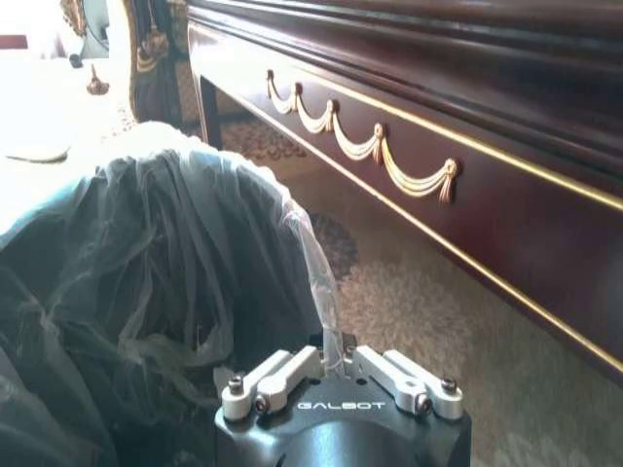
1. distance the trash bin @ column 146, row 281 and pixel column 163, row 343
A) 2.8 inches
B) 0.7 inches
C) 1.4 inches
C
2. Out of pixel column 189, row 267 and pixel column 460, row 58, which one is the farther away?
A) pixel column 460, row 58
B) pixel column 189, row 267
A
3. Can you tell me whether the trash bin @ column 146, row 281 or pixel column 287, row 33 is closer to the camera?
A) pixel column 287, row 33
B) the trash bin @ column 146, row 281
B
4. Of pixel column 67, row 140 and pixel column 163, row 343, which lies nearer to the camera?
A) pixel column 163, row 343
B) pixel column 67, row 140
A
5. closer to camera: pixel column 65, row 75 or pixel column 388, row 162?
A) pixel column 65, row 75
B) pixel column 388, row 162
B
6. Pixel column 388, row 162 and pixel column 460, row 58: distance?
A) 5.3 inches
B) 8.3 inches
A
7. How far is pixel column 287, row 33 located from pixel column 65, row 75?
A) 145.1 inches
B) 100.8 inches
B
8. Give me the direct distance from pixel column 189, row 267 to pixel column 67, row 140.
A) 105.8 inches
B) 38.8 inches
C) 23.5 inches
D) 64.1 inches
D
